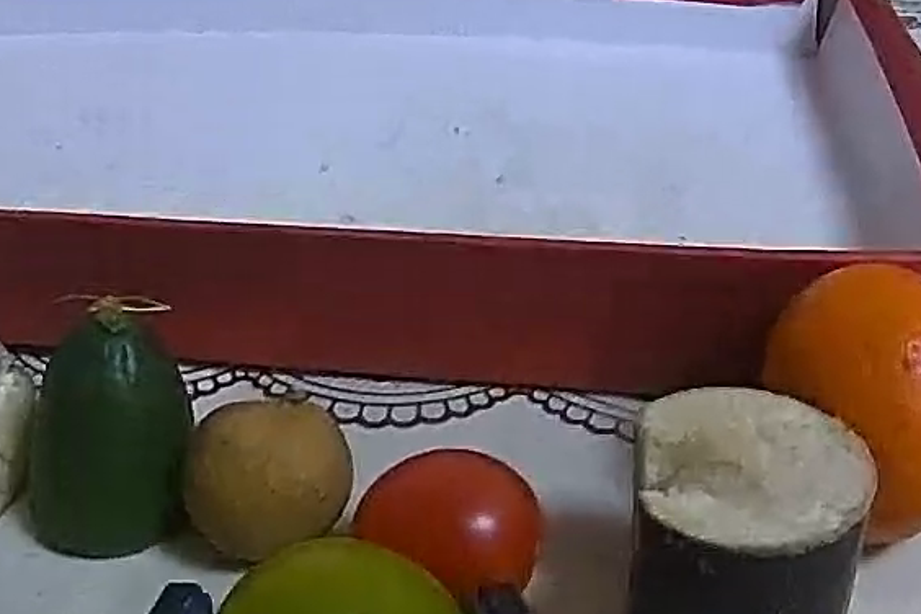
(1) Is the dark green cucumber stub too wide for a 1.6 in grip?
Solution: No.
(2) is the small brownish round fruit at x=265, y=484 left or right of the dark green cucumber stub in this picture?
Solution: Right.
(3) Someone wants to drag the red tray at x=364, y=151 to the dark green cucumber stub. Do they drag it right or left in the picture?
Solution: Left.
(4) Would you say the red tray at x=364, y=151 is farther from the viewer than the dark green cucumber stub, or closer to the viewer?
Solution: Farther.
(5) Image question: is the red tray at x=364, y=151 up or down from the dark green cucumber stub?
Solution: Up.
